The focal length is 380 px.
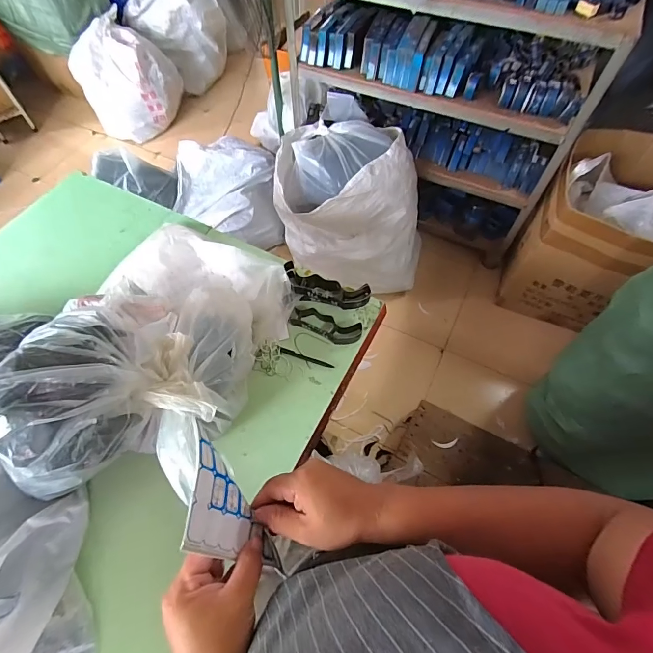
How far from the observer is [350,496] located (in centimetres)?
34.3

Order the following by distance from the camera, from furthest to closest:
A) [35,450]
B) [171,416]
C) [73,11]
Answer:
[73,11], [171,416], [35,450]

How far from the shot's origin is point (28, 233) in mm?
1048

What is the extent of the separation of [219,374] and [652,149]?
5.469 ft

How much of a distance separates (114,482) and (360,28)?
155.3 cm

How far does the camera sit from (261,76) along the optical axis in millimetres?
2107

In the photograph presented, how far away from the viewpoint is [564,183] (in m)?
1.296

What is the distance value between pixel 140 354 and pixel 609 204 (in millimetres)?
1544

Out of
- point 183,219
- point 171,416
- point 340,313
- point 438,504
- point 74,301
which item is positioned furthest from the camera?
point 183,219

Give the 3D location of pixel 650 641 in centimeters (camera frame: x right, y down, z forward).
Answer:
(13.1, 12.8, 15.3)

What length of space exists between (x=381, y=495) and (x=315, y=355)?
52.4 cm

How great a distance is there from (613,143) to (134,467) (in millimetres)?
1838

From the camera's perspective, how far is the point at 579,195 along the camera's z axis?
1.363m

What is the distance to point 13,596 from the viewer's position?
519 mm

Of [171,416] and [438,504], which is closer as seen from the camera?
[438,504]

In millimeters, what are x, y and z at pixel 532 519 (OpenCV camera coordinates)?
(172, 160, 314)

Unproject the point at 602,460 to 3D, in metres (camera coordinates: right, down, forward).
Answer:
(0.866, 0.422, 1.184)

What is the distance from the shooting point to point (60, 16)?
6.434 feet

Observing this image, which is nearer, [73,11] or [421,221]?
[421,221]

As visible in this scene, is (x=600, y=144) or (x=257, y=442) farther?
(x=600, y=144)

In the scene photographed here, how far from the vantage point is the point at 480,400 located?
1585 millimetres

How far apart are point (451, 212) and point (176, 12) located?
191.4 centimetres

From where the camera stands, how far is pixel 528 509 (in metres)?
0.317
